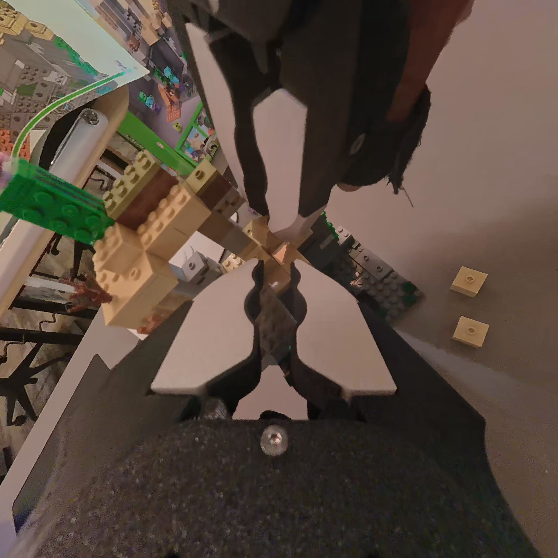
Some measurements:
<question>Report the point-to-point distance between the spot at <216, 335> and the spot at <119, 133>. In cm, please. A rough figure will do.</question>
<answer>46</answer>
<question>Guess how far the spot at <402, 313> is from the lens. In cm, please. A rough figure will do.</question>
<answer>20</answer>
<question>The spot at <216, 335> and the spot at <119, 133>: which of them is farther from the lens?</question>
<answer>spot at <119, 133></answer>
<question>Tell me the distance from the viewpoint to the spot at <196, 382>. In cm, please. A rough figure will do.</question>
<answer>6</answer>
